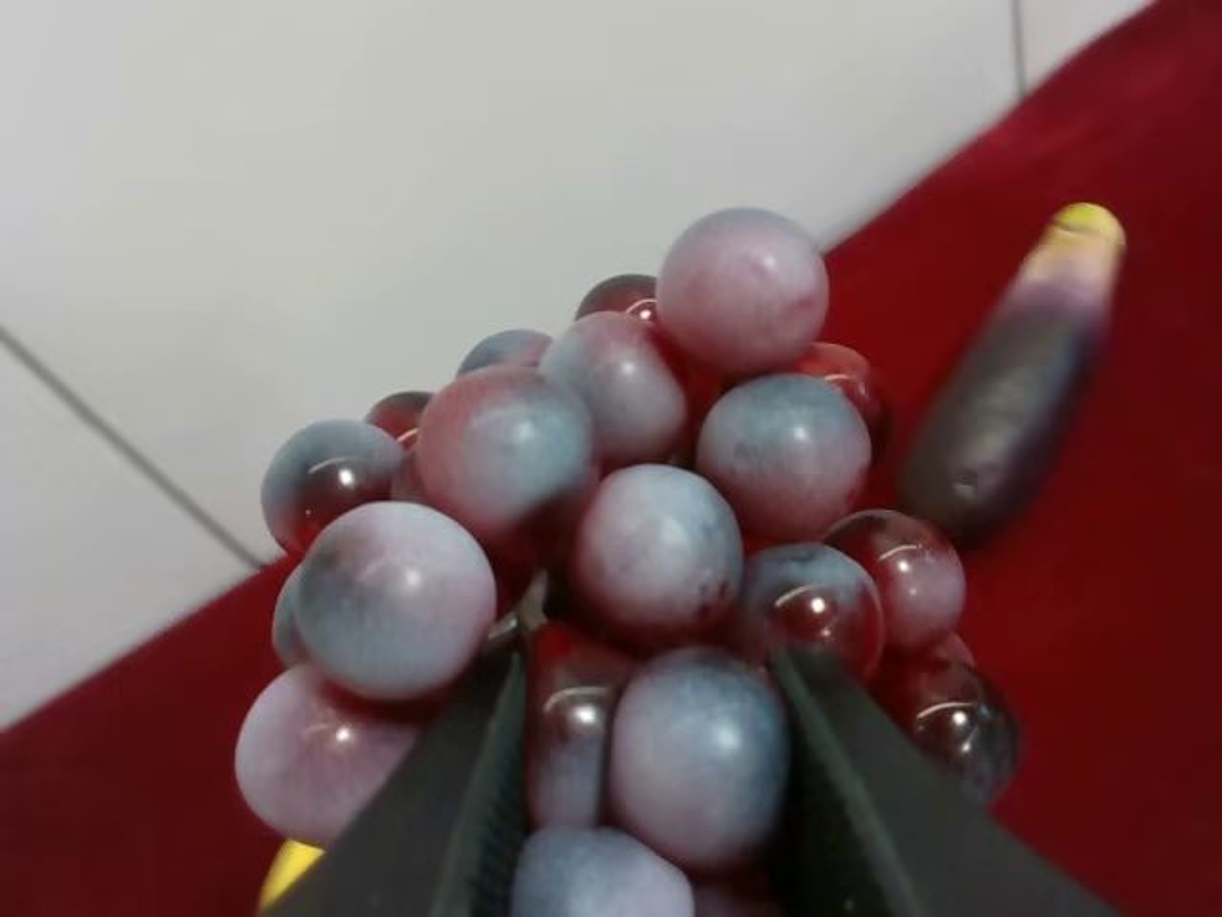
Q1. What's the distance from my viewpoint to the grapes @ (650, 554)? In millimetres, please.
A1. Roughly 107 millimetres.

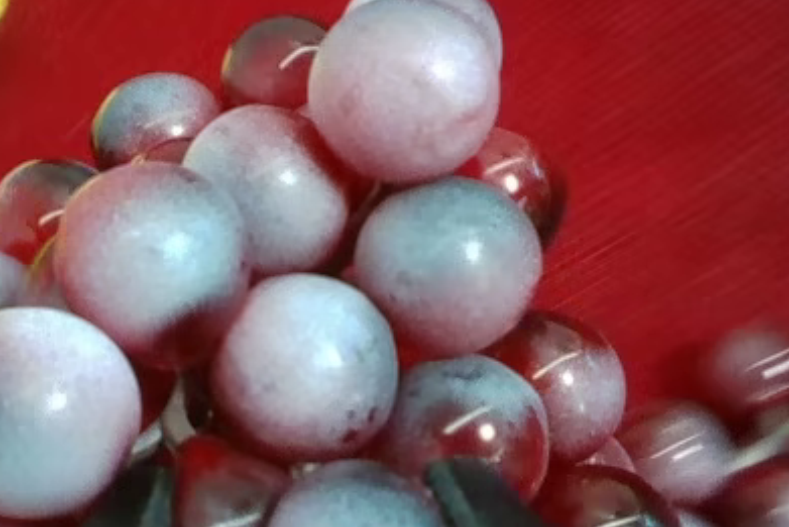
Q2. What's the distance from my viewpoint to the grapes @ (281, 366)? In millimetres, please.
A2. Roughly 107 millimetres.

